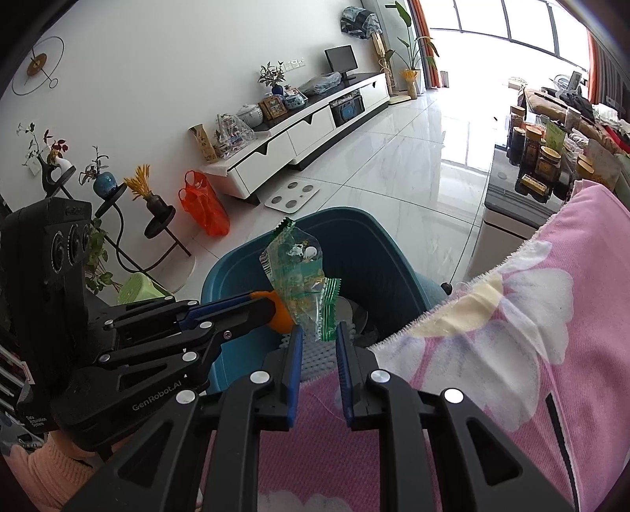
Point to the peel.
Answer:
(282, 317)

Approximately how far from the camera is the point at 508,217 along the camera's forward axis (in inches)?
19.22

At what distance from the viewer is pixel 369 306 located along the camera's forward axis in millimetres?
284

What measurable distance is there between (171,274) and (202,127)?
3.207 feet

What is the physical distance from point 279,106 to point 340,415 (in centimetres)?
184.4

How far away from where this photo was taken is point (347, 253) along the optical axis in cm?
27.4

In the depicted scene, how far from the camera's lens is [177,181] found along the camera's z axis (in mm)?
1309

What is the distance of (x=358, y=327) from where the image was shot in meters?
0.306

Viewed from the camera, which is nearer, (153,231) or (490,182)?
(490,182)

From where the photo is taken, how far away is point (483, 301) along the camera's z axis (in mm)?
107

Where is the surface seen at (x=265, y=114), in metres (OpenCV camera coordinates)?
(-0.374, -1.124, 1.420)

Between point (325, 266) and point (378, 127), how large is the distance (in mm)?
2044

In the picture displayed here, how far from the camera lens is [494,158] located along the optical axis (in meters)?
0.661

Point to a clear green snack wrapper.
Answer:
(301, 276)

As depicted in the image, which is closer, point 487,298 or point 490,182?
point 487,298

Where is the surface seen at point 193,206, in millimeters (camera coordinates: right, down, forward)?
(-746, -397, 1273)

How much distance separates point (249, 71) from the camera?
1270 millimetres

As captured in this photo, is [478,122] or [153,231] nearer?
[153,231]

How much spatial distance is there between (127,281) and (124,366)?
132.3cm

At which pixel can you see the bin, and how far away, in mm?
(225, 276), 258 mm
